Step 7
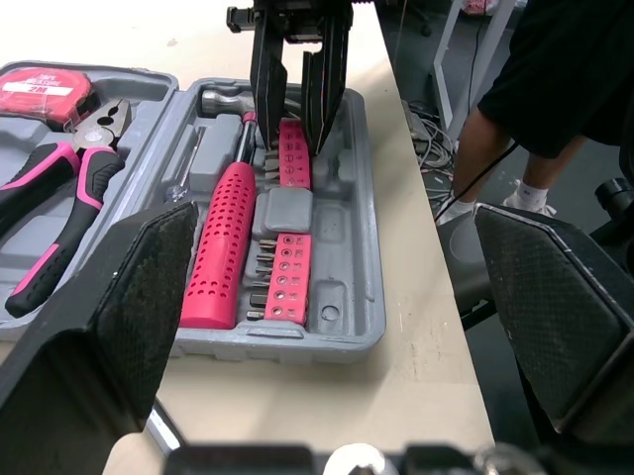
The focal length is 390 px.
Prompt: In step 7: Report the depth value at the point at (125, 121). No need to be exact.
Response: About 24 centimeters

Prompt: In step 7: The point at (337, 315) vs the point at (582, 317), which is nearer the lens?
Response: The point at (582, 317)

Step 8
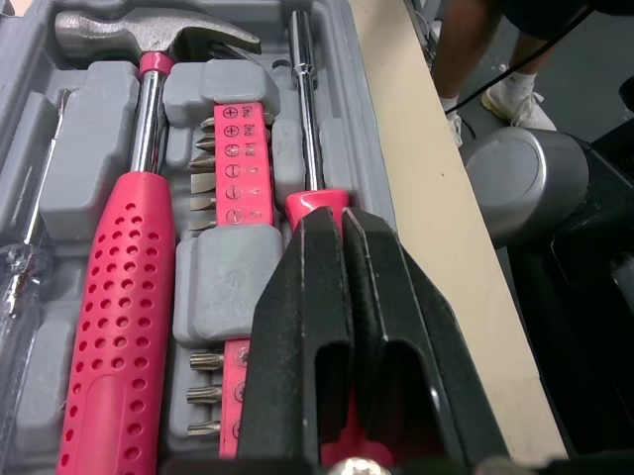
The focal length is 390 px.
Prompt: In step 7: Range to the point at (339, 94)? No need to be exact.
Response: About 20 centimeters

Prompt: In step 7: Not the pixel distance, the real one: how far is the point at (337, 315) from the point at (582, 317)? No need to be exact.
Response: About 11 centimeters

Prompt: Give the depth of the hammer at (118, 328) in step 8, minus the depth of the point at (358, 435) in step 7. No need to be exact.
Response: -5 centimeters

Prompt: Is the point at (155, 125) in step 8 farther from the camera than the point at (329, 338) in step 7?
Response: No

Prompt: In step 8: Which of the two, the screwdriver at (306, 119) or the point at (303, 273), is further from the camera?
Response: The screwdriver at (306, 119)

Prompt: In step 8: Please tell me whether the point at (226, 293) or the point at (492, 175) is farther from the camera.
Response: The point at (492, 175)

